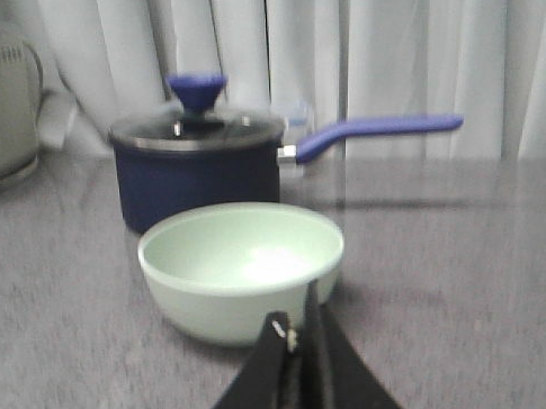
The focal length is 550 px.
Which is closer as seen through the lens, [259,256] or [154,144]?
[259,256]

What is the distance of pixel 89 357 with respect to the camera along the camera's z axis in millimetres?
350

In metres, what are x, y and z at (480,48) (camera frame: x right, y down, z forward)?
(0.263, -0.198, 0.698)

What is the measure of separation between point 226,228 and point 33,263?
0.581 ft

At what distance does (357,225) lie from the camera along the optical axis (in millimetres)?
545

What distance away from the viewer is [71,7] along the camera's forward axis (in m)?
0.764

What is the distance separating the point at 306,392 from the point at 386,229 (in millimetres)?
451

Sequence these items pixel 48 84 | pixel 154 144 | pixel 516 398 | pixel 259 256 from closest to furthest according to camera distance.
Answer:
pixel 516 398, pixel 259 256, pixel 154 144, pixel 48 84

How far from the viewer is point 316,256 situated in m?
0.399

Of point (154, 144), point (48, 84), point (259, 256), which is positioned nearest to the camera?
point (259, 256)

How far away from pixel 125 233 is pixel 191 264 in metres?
0.153

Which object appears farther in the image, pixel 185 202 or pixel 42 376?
pixel 185 202

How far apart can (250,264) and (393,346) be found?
5.12 inches

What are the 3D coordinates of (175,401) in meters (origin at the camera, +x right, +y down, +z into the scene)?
(-0.054, 0.109, 0.310)

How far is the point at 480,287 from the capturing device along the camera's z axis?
419 mm

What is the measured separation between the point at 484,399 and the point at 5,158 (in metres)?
0.581

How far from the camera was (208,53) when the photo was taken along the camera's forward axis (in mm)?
749

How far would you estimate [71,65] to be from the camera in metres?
0.795

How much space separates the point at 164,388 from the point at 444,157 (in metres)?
0.564

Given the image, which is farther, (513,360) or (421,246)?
(421,246)

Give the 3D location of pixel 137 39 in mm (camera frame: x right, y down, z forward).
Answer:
(-178, -218, 740)

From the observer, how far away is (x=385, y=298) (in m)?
0.407

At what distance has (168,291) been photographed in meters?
0.320
